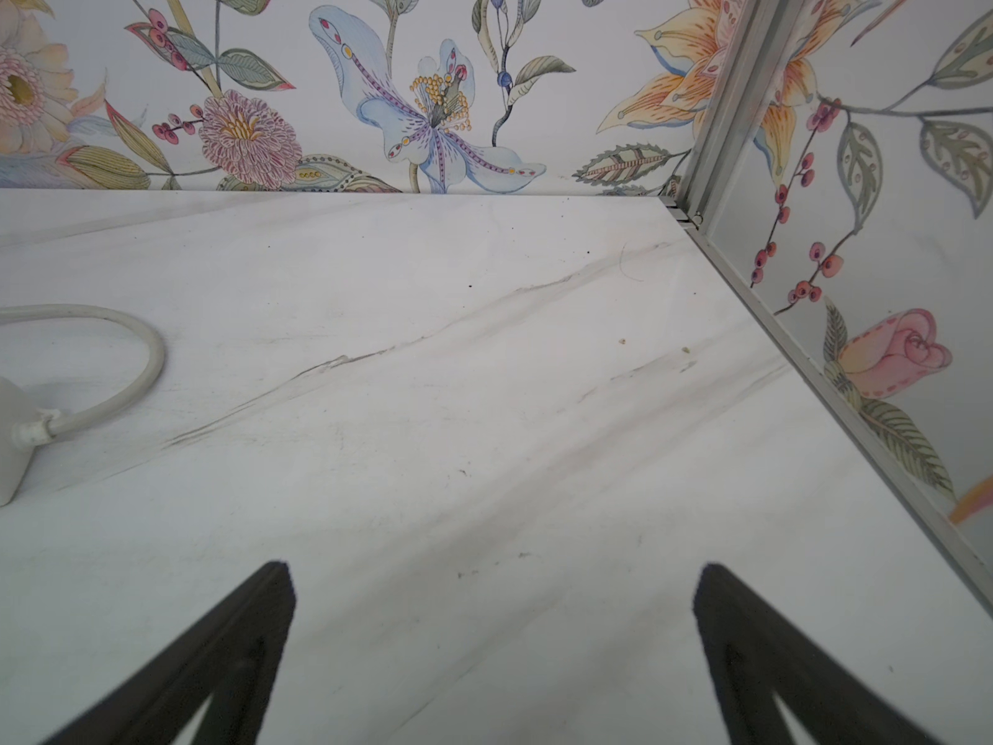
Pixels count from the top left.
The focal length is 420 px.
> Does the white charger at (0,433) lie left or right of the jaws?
left
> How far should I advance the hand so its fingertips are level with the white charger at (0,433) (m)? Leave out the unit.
0.084
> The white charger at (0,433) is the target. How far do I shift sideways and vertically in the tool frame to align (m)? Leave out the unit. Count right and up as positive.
[-0.217, -0.022]
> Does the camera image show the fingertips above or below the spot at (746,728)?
above
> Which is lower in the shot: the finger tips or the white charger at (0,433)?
the finger tips
